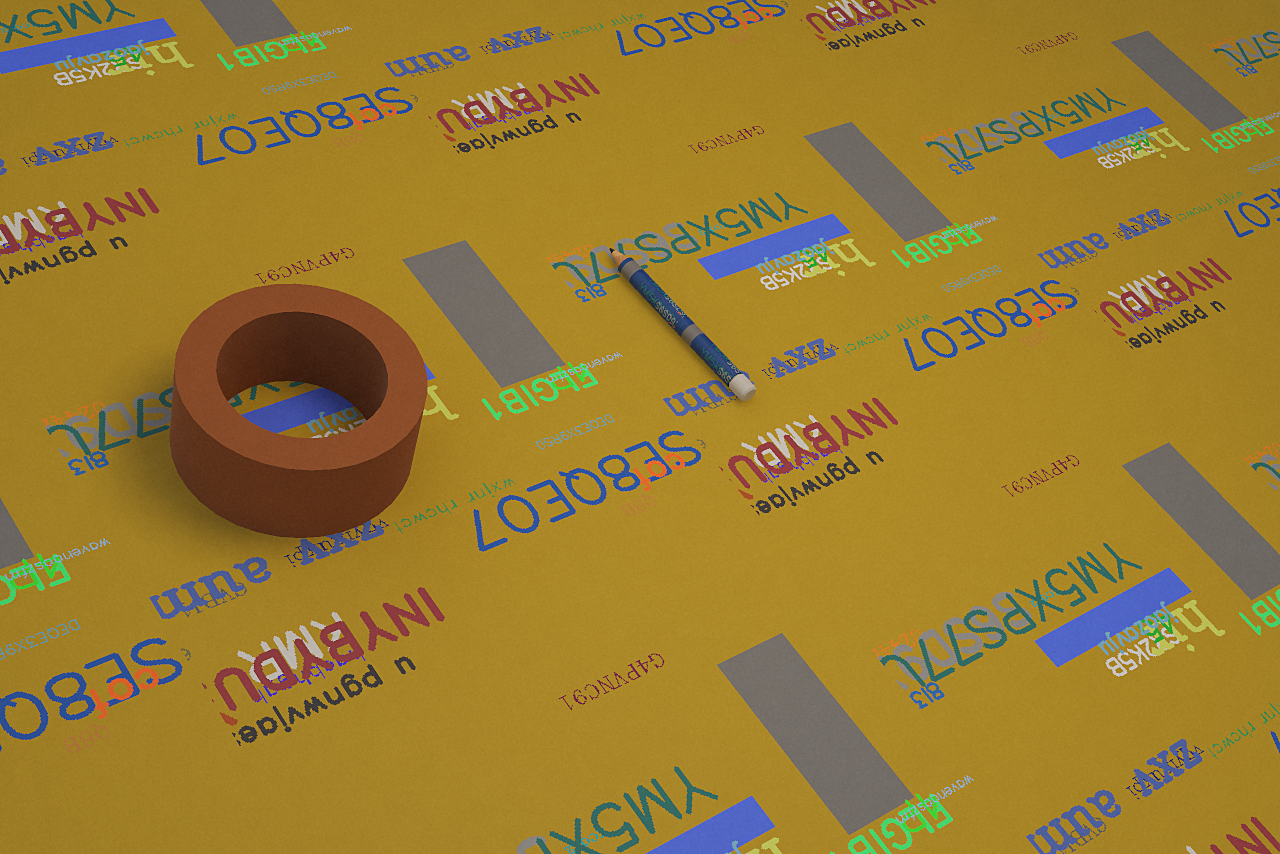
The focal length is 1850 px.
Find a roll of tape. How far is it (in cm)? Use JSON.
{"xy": [283, 467], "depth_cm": 78.9}
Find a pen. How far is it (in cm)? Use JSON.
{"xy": [684, 327], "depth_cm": 95.9}
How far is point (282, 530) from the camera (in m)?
0.821
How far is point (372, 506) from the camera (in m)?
0.834
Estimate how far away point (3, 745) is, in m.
0.728
